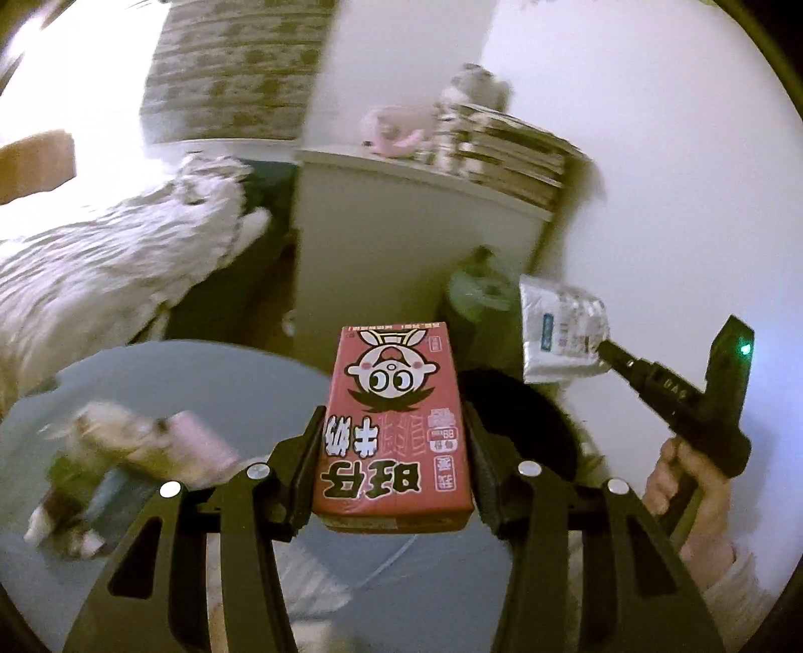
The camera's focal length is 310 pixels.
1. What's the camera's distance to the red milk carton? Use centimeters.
Approximately 9.0 centimeters
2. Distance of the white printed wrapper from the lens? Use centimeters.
Approximately 27.6 centimeters
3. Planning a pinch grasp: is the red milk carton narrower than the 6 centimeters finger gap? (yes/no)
Yes
